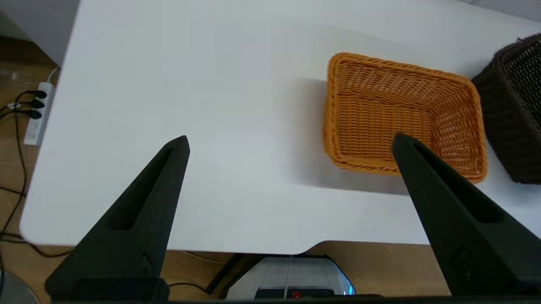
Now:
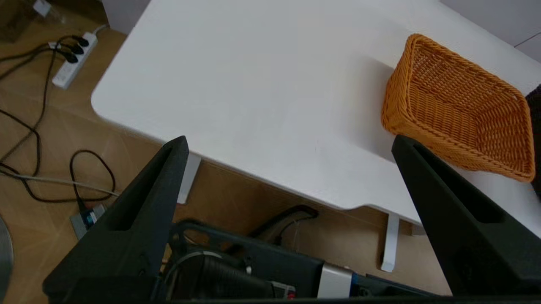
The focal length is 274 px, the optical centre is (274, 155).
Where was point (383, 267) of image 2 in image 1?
hidden
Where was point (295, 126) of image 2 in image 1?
[232, 185]
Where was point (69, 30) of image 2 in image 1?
[23, 85]
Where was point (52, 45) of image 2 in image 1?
[12, 106]
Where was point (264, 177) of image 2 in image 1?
[209, 248]
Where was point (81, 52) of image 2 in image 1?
[42, 105]
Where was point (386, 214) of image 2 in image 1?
hidden
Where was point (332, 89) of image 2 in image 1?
[265, 130]
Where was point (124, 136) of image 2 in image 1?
hidden
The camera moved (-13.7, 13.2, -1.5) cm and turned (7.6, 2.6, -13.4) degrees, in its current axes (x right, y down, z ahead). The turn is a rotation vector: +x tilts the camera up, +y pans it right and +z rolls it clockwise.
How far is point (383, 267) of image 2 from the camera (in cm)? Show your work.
Same point in image 1: hidden, so can't triangulate
Estimated depth ≈ 121.7 cm
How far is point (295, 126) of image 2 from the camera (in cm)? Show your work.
Same point in image 1: (232, 185)
Lens distortion: small
Corrected for the turn = (232, 185) rotated by (-7.6, -2.6, 13.4) degrees = (208, 210)
Disparity in x = 208 - 295 = -87 px
Pixels from centre = 208 - 274 = -66 px
Depth = (focal length · move right - pixels from centre · move ahead) / disparity = (274 · (-13.7) - (-66) · (-1.5)) / (-87) = (-3753.8 - 99) / (-87) = -3852.8 / (-87) = 44.3 cm
